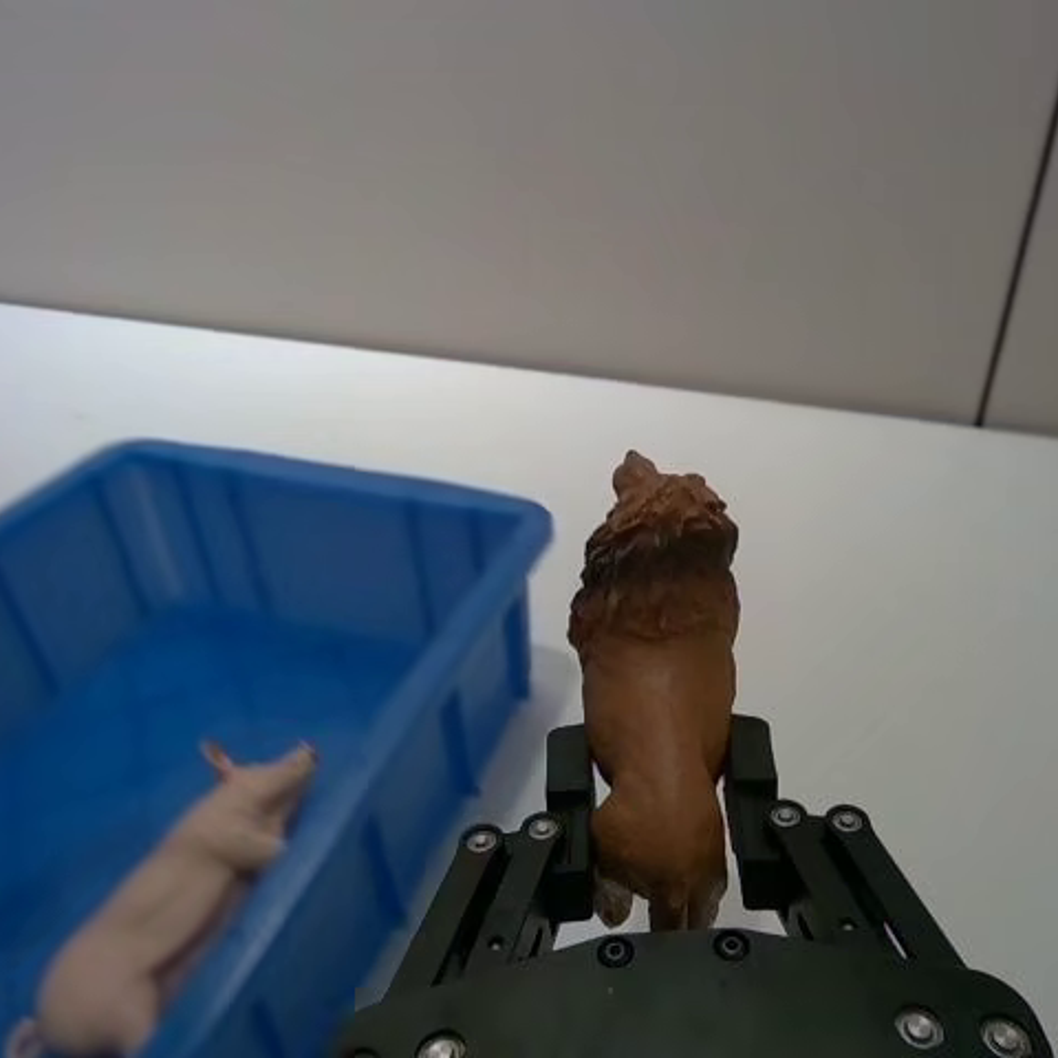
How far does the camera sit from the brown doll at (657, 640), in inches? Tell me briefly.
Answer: The depth of the brown doll at (657, 640) is 6.5 in.
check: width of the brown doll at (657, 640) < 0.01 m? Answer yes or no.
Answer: no
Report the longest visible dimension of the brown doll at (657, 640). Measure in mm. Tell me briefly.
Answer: The real-world length of the brown doll at (657, 640) comes to approximately 79 mm.
